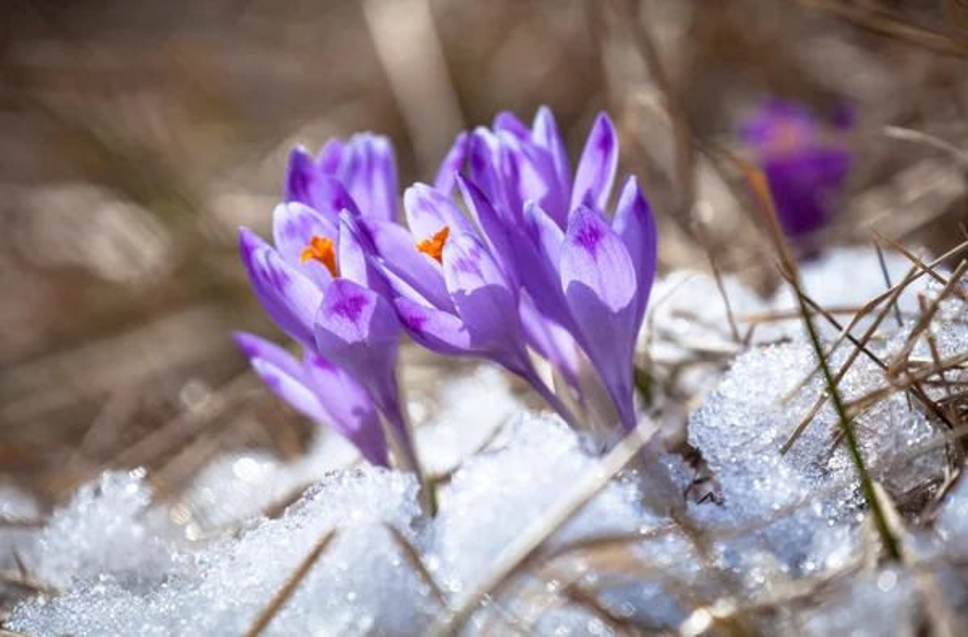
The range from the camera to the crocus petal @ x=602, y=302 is 27.8 cm.
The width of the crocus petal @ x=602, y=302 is 1.1 cm.
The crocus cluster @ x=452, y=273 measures 7.7 cm across.
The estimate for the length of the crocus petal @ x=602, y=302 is 4.0 cm.
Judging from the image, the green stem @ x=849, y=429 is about 4.7 cm long.
